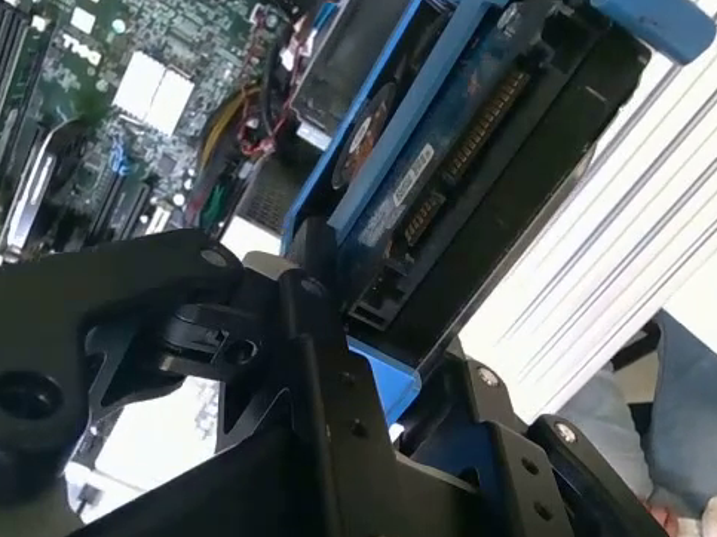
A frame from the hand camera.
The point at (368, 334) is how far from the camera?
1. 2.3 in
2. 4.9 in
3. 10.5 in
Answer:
2
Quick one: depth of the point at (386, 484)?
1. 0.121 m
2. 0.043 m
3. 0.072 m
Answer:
3
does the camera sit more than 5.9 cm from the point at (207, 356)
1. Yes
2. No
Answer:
1
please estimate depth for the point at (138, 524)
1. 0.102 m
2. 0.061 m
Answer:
2
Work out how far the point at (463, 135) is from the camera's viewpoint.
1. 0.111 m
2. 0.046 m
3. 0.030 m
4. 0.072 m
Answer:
1
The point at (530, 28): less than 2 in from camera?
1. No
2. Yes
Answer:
1
